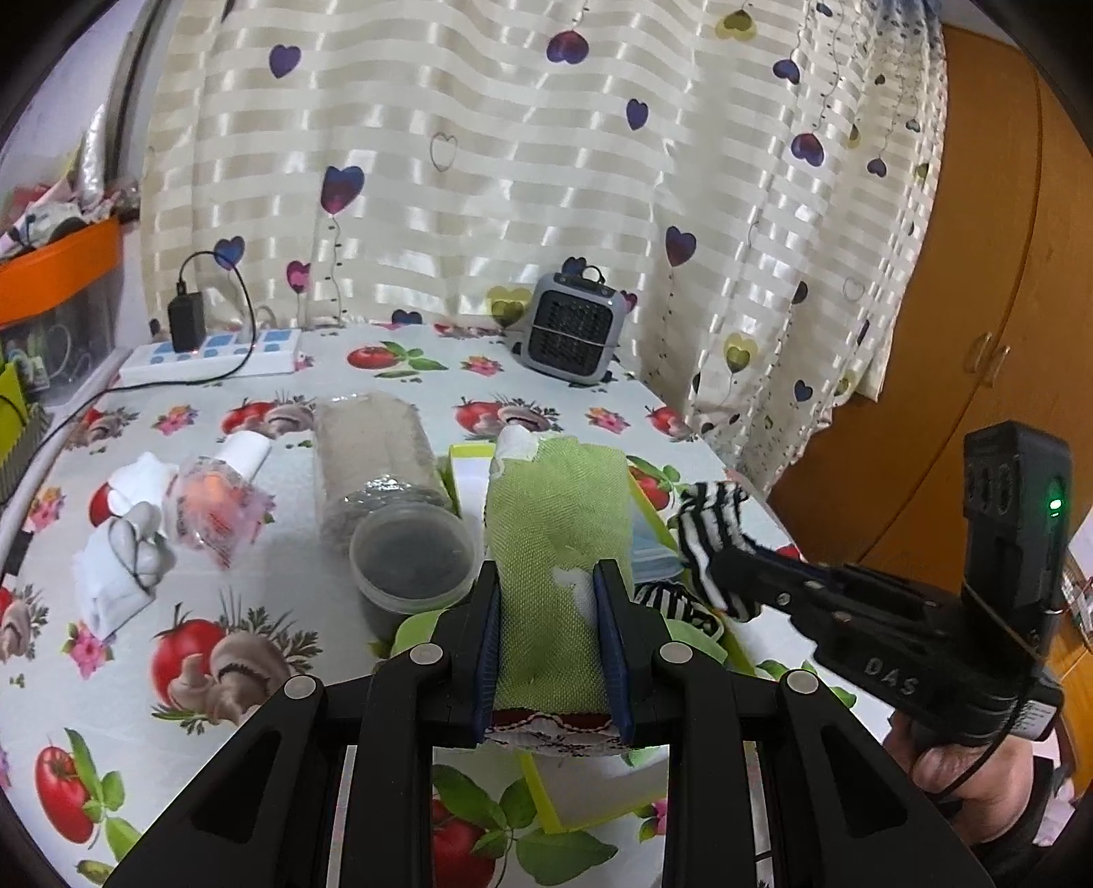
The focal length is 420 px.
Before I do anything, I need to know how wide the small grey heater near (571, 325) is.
11.9 centimetres

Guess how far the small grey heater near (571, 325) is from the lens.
50.1 centimetres

